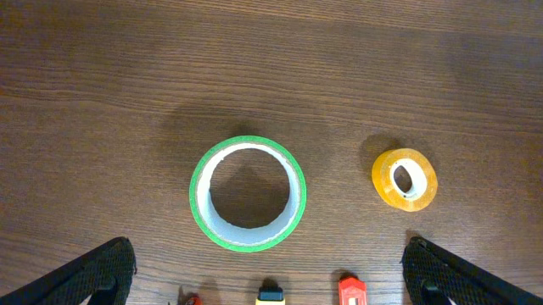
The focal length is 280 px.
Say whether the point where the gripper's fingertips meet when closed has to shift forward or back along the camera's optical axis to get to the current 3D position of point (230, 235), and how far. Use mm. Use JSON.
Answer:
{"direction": "forward", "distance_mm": 126}

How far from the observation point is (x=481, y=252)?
0.267m

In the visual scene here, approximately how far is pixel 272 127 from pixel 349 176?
0.287 feet

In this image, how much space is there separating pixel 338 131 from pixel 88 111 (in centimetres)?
24.0

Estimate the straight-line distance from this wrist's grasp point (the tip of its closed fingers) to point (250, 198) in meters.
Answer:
0.167

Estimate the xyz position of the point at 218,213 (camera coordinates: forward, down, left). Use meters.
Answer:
(0.259, 0.057, 0.050)

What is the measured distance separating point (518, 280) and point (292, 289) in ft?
0.729

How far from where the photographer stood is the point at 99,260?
0.077 m

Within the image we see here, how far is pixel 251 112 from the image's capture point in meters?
0.266

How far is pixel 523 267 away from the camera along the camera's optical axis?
0.267 m

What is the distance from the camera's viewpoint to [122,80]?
0.263 meters

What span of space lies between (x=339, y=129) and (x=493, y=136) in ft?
0.516

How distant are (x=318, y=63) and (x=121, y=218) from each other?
23.9 centimetres

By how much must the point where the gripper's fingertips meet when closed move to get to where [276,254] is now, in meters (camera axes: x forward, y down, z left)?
(0.163, 0.062, -0.005)

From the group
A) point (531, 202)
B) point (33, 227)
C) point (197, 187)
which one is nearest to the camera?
point (197, 187)

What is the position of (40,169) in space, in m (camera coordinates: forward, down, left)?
(0.255, 0.015, 0.217)

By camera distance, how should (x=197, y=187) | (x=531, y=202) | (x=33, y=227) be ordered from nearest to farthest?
(x=197, y=187), (x=33, y=227), (x=531, y=202)

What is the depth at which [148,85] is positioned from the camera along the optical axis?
0.264 meters

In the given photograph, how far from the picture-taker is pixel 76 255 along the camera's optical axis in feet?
0.825

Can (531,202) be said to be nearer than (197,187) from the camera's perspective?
No

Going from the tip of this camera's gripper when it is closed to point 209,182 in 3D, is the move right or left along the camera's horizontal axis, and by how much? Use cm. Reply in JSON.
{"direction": "left", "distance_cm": 5.7}

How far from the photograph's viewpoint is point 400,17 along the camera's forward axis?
0.912 feet

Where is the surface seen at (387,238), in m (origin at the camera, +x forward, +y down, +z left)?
(0.264, 0.082, -0.111)

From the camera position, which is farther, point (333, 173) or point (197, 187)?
point (333, 173)

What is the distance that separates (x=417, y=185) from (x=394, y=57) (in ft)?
0.422

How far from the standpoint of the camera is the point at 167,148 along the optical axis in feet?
0.855
